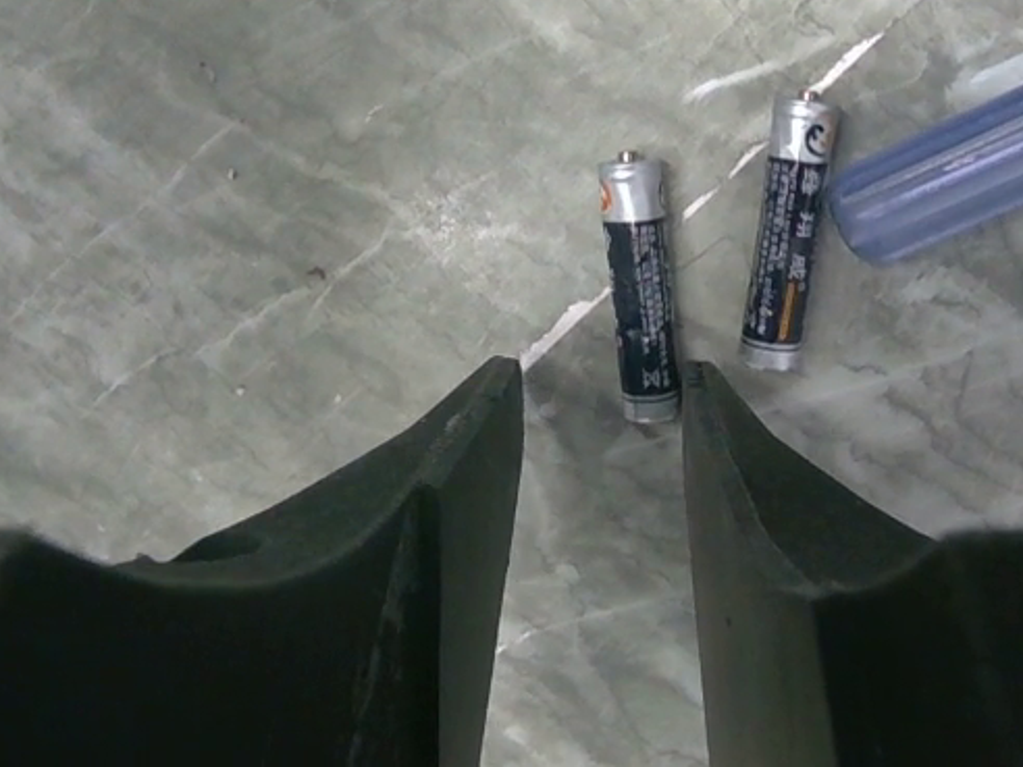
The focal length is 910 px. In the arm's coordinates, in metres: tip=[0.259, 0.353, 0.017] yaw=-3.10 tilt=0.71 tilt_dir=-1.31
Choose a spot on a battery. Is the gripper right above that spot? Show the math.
Battery: pixel (637, 246)
Going straight down, the gripper lands at: (605, 366)
Error right in the image ≈ 0.008 m
Error up in the image ≈ 0.023 m
Image right, in the arm's axes = (cos(yaw), sin(yaw)) = (cos(-3.10), sin(-3.10)) = (-0.999, -0.042)
Image up, in the arm's axes = (-sin(yaw), cos(yaw)) = (0.042, -0.999)
Move = error right * image right + error up * image up = 0.008 * (-0.999, -0.042) + 0.023 * (0.042, -0.999) = (-0.007, -0.023) m
New position = tip + move = (0.259, 0.353) + (-0.007, -0.023) = (0.252, 0.330) m
Length of the move = sqrt((-0.007)^2 + (-0.023)^2) = 0.024 m
Lined up (within 0.02 m)? 0.024 >= 0.02, so no
